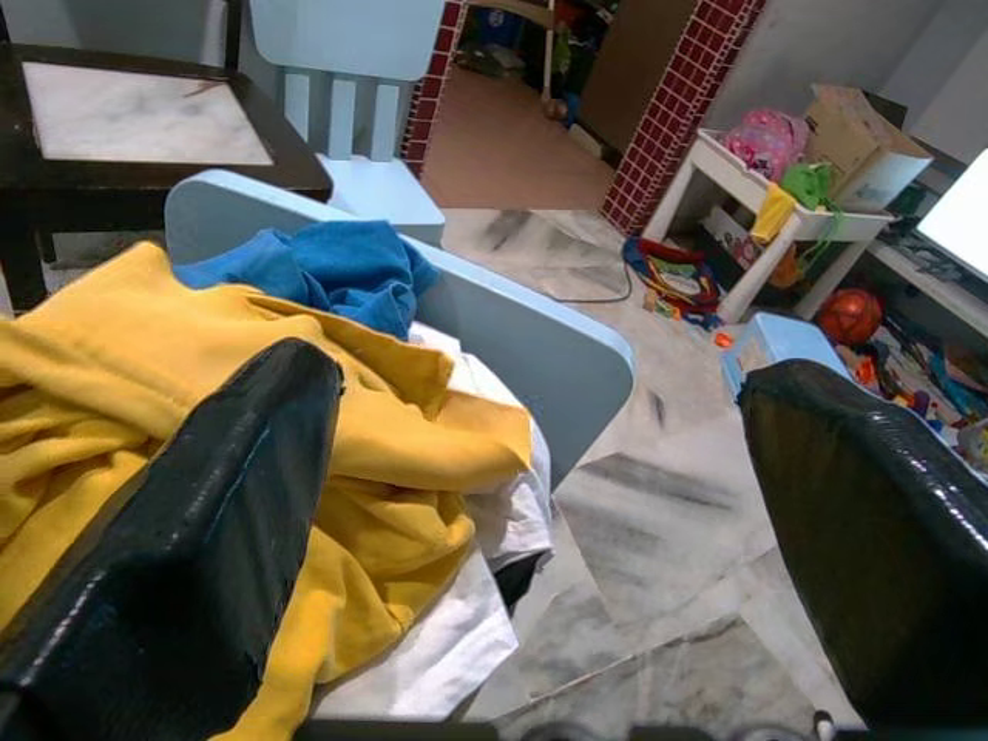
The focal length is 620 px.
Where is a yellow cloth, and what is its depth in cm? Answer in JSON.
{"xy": [777, 207], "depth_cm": 166.9}
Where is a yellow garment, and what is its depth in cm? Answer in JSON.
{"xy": [115, 358], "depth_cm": 21.1}
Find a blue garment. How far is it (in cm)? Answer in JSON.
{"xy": [355, 270], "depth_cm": 40.4}
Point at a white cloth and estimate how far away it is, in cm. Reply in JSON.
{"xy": [465, 636], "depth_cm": 27.5}
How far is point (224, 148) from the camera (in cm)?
88.9
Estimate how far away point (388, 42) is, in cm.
118.9
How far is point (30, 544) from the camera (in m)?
0.180
